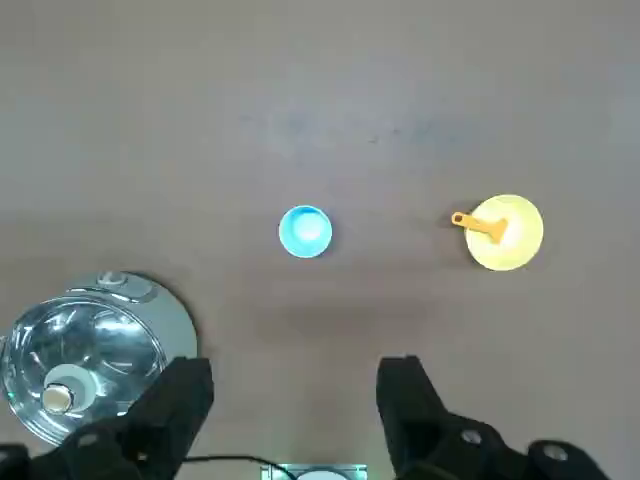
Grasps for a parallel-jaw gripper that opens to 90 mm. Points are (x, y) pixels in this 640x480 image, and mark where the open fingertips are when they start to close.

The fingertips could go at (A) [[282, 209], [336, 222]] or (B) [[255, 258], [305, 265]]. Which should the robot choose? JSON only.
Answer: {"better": "A", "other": "misses"}

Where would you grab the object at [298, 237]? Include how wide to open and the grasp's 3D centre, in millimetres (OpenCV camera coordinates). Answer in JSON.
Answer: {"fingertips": [[283, 214], [332, 238]], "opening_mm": 90, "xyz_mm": [-24, -29, 635]}

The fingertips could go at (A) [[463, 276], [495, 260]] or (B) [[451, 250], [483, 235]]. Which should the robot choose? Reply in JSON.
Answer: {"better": "B", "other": "finger_hits_object"}

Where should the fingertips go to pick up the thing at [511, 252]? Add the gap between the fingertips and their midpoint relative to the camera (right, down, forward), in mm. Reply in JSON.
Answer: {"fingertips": [[482, 238], [516, 194]], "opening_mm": 89, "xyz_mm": [286, -45, 625]}

